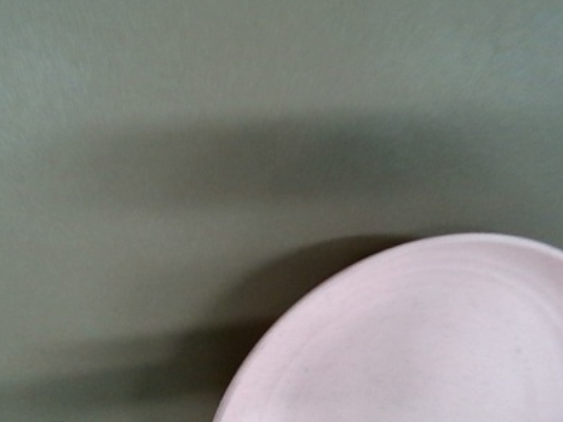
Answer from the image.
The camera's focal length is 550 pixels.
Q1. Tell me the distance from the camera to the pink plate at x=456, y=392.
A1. about 24.4 cm

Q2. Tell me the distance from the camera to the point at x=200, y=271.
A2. about 21.4 cm

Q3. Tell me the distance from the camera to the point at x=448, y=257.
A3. about 22.8 cm

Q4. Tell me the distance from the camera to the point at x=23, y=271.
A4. about 19.9 cm

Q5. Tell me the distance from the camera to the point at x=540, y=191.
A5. about 24.5 cm

